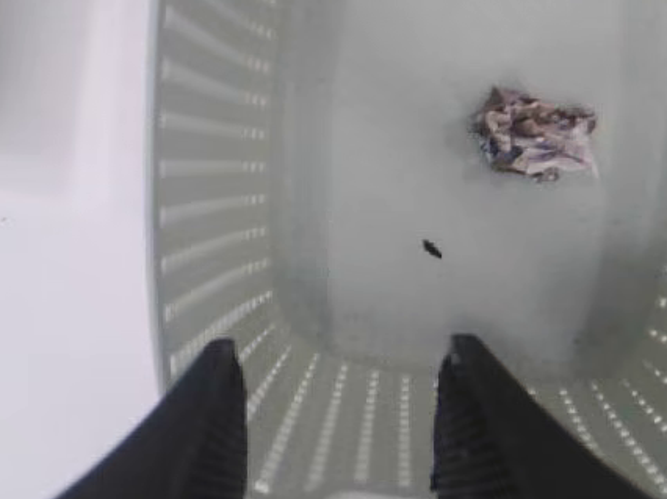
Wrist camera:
closer to camera (the point at (392, 368) vs the point at (177, 38)): point at (177, 38)
closer to camera (the point at (537, 294) vs the point at (191, 104)): point at (191, 104)
the point at (523, 226) depth (from camera) (millimeters): 248
estimated depth of the point at (434, 312) (millimeters): 254
the point at (506, 0) range from camera (millimeters): 242
